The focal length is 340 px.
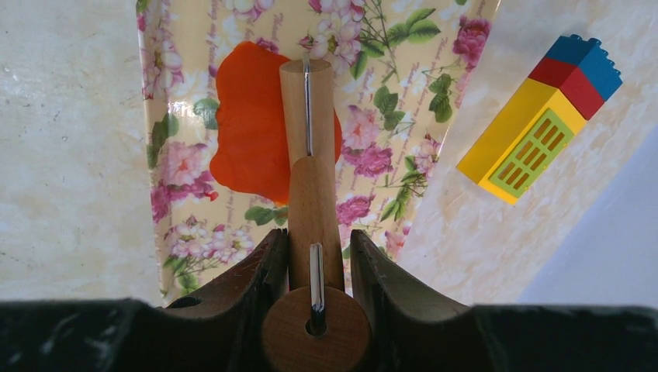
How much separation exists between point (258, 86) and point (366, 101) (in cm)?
7.9

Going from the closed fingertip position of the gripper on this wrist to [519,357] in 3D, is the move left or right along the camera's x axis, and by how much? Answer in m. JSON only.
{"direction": "right", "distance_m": 0.022}

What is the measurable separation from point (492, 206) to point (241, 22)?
314mm

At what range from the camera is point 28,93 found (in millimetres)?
174

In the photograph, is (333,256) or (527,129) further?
(527,129)

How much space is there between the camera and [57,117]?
0.605 feet

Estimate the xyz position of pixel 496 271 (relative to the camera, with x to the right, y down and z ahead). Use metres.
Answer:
(0.229, 0.114, 0.455)

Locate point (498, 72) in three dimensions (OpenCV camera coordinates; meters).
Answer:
(0.137, -0.094, 0.270)

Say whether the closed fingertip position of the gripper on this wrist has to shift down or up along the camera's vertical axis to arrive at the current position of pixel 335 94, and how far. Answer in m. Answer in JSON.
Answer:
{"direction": "up", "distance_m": 0.085}

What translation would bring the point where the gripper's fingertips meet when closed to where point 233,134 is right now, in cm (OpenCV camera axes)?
(-5.8, -5.5, 6.9)

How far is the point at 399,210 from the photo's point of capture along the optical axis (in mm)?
319

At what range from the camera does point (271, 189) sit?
0.248 meters

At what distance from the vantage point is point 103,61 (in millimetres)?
177

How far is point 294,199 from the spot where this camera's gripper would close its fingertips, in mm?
21

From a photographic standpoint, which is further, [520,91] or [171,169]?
[520,91]

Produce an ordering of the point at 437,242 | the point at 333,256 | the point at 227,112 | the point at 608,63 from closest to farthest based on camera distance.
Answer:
the point at 333,256
the point at 227,112
the point at 608,63
the point at 437,242

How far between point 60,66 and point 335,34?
0.495ft

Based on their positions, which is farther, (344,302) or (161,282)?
(161,282)

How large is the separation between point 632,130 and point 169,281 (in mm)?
509

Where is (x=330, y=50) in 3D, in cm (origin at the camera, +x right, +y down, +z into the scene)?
(0.1, -8.7, 21.1)

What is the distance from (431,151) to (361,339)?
0.234 meters

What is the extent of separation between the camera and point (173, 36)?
0.589ft

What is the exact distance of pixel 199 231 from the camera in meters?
0.253

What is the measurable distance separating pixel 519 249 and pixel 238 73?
1.382ft

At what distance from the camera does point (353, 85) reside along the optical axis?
0.230m

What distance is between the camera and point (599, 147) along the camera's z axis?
37.6 centimetres

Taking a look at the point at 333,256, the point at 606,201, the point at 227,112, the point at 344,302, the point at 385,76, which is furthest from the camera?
the point at 606,201
